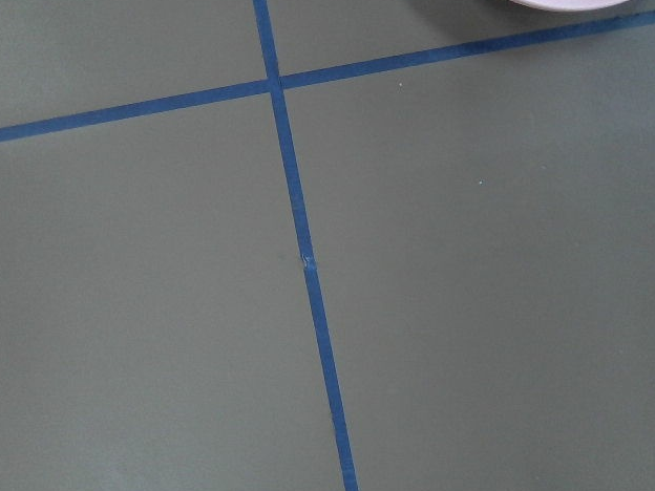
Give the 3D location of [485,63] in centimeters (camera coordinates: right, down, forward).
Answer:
(11.9, -13.7, 36.8)

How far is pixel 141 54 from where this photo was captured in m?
0.36

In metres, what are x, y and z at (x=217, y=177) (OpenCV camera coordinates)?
(-0.083, -0.051, 0.369)

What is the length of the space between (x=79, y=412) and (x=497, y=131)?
386mm

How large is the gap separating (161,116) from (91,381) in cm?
20.8

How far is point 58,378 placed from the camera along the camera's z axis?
1.225ft

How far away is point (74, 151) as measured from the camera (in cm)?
36.6

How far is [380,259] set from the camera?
374mm

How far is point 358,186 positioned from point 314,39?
114 mm

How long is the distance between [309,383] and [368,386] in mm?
47

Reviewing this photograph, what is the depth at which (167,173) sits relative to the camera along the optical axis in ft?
1.21

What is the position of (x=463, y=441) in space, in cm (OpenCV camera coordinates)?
(10.7, 15.4, 38.2)

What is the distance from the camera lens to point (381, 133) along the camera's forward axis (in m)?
0.37

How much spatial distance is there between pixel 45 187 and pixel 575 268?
40.8cm

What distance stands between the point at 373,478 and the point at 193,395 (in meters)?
0.15

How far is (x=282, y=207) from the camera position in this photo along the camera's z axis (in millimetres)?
371

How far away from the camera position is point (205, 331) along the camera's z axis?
1.228ft

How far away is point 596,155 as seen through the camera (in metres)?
0.37
